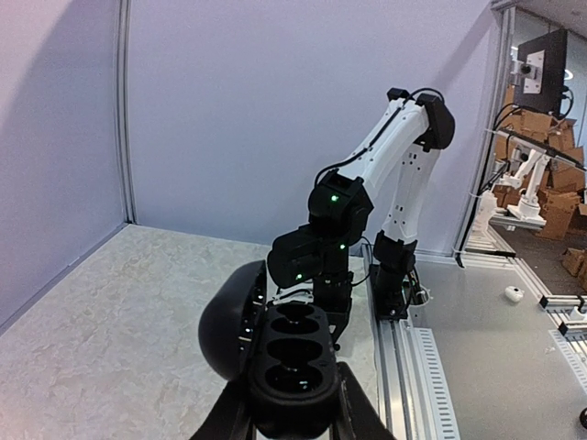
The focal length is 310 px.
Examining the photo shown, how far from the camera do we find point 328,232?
1.428 ft

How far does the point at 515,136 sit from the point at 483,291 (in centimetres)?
45.8

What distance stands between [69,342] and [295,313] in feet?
1.840

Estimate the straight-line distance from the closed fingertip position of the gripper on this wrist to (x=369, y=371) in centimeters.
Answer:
45.1

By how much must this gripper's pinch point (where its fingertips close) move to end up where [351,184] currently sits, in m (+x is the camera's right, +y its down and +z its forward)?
(0.082, -0.095, 0.325)

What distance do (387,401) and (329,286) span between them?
0.211m

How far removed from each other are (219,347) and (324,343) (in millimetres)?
33

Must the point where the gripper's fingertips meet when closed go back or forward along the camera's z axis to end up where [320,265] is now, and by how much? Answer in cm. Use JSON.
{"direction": "forward", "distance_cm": 33.7}

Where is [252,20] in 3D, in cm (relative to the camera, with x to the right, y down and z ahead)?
(-9.6, -48.9, 67.6)

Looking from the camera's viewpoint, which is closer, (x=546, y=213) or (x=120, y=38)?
(x=120, y=38)

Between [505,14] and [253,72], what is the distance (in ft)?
2.237

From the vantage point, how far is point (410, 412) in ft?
1.285

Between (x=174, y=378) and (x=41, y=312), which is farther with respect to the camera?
(x=41, y=312)

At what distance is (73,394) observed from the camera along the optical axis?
1.142 feet

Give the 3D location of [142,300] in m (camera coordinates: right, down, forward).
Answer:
(-0.308, 0.175, 0.583)

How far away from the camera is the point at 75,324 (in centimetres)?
48.3

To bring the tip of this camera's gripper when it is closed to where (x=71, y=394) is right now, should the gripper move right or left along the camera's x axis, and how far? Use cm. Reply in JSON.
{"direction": "left", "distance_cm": 34.2}

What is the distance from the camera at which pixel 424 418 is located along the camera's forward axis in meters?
0.378

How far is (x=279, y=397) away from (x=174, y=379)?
0.454m

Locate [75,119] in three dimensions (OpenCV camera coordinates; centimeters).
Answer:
(-54.0, -24.1, 63.1)

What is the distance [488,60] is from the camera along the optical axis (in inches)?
24.66

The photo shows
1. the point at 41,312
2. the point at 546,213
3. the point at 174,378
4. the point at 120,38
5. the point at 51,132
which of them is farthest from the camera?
the point at 546,213

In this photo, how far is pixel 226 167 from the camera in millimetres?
834

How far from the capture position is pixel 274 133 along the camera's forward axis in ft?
2.565

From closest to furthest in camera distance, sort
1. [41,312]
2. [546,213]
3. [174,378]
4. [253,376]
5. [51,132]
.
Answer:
[253,376] < [174,378] < [41,312] < [51,132] < [546,213]

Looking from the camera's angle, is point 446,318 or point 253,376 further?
point 446,318

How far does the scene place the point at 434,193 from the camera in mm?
792
